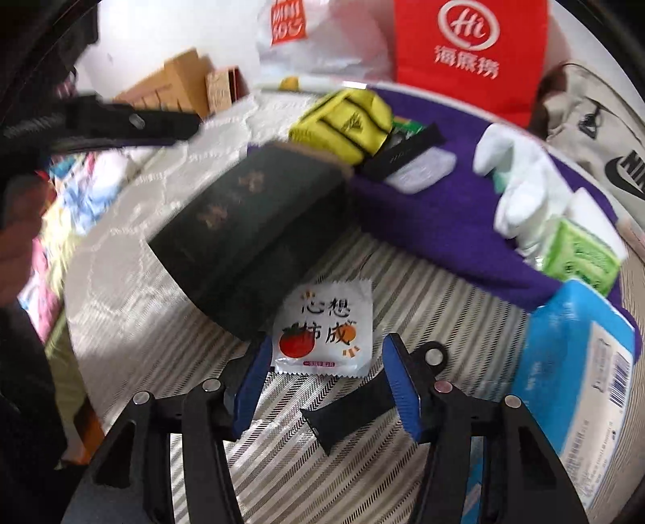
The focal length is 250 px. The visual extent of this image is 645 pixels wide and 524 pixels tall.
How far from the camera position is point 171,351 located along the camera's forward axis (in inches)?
6.13

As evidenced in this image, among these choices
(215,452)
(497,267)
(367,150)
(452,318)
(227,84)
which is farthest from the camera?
(227,84)

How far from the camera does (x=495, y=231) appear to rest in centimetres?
16.8

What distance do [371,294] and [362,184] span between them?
0.075m

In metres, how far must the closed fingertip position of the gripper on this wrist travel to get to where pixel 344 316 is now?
0.028

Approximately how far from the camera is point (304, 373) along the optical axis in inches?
5.53

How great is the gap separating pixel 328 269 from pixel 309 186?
0.064 m

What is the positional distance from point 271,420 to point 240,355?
47 mm

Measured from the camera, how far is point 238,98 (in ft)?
2.118

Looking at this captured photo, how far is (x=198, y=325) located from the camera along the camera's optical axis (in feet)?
0.539

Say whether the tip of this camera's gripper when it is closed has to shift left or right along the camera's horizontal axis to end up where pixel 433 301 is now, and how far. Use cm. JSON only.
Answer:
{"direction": "right", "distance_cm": 7.0}

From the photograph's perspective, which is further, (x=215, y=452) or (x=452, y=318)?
(x=452, y=318)

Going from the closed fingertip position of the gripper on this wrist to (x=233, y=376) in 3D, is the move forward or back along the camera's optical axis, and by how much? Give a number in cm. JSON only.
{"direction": "back", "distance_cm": 5.1}

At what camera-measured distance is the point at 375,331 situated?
15.1 cm

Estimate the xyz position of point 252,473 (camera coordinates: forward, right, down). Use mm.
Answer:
(111, -47, 123)

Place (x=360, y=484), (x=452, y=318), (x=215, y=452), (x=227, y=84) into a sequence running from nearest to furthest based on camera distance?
(x=215, y=452), (x=360, y=484), (x=452, y=318), (x=227, y=84)

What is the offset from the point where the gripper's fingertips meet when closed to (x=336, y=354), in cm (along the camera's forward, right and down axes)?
(1.3, 0.4, 1.1)

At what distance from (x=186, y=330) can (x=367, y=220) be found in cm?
15.9

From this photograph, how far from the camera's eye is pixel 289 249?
13.7 centimetres

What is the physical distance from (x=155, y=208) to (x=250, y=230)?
22.4cm

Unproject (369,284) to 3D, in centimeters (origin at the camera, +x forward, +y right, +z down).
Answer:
(16.4, 2.8, 0.7)

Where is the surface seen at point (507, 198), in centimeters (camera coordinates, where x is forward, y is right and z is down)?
(15.6, 14.5, -6.1)

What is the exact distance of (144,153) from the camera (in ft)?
2.526

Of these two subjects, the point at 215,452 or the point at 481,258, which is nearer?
the point at 215,452

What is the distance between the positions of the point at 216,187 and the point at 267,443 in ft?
0.534

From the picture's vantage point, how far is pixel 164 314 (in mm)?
172

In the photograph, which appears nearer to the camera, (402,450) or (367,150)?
(402,450)
